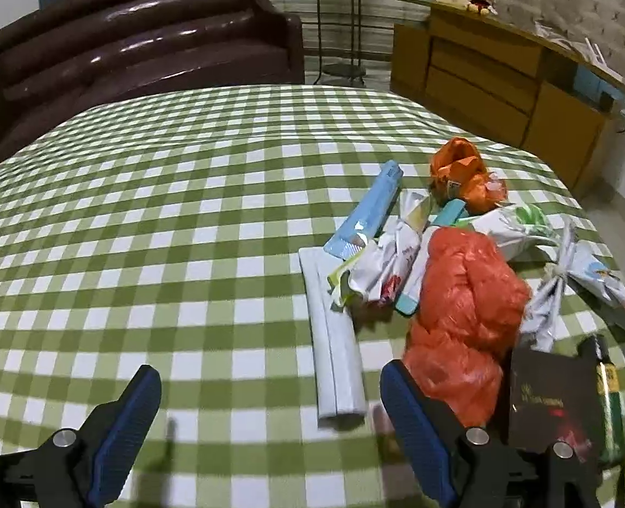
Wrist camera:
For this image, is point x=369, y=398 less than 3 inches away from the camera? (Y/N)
N

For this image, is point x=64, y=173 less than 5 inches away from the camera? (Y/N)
N

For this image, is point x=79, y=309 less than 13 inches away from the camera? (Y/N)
Y

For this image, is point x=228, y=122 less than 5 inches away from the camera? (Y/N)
N

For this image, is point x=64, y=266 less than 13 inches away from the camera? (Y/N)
Y

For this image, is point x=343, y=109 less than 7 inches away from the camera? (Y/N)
N

